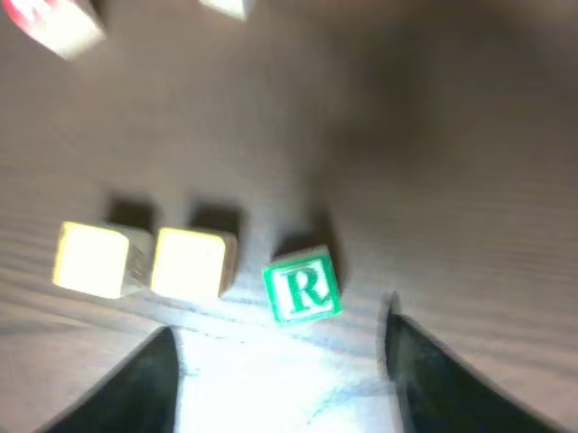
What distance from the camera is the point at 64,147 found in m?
0.210

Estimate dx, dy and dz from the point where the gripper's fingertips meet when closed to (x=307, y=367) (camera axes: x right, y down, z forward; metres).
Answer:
(0.013, 0.043, 0.105)

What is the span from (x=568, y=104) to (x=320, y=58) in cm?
12.3

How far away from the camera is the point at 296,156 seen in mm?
202

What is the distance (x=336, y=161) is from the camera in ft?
0.657

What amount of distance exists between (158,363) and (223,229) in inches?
5.00

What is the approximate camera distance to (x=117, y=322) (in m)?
0.207

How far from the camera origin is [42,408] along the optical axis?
0.687 feet

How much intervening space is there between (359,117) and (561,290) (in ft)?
0.424

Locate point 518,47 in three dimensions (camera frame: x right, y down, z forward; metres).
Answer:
(0.113, -0.083, 0.195)

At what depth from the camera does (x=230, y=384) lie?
0.663 feet

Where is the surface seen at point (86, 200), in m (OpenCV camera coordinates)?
(-0.111, -0.009, 0.209)

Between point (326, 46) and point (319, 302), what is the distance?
5.08 inches

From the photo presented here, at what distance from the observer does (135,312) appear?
20.6cm

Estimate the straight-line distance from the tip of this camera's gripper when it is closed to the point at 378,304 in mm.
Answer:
114

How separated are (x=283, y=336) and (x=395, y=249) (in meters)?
0.072

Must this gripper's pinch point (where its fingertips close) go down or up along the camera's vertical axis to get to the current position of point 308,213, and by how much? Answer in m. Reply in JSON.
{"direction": "up", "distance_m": 0.036}

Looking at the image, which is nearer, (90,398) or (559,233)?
(90,398)

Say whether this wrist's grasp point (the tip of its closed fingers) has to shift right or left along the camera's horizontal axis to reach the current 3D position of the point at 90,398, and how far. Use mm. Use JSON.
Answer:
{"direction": "left", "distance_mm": 29}

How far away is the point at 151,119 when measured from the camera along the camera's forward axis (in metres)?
0.207

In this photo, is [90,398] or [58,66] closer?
[90,398]

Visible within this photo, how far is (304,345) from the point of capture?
0.200 metres

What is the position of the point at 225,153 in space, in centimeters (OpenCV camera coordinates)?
(-3.3, -3.3, 20.4)

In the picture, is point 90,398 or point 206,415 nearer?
point 90,398
